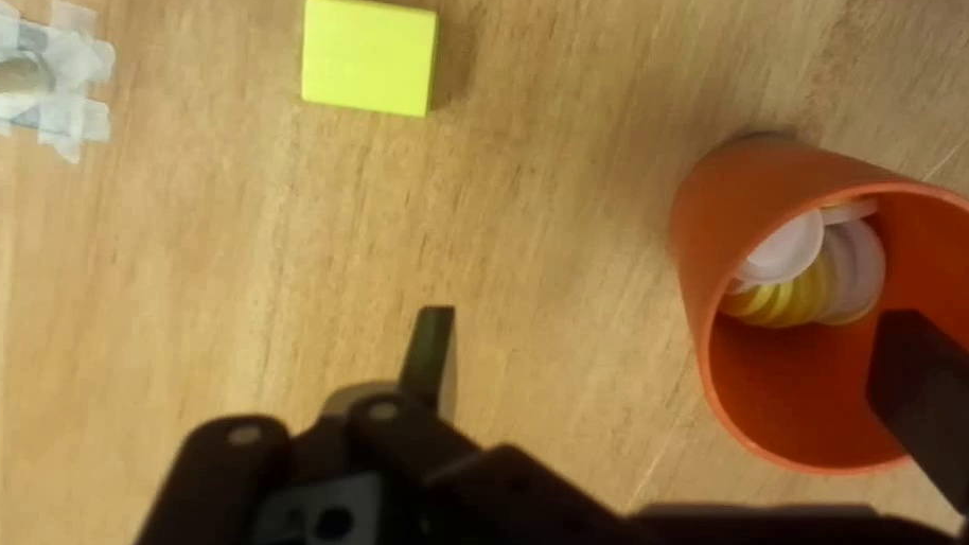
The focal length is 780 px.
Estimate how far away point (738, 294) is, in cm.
22.6
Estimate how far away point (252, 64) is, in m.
0.23
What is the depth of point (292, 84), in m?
0.24
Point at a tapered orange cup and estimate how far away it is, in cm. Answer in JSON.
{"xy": [782, 374], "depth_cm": 22.4}
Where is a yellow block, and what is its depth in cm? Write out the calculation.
Position in the image: (368, 37)
Opposite edges: (304, 47), (433, 63)
Span in pixels = sqrt((433 - 304)^2 + (63 - 47)^2) = 130 px
Actual span: about 3.4 cm
Depth = focal length * actual span / span in pixels = 780 * 3.4 / 130 = 20.4 cm
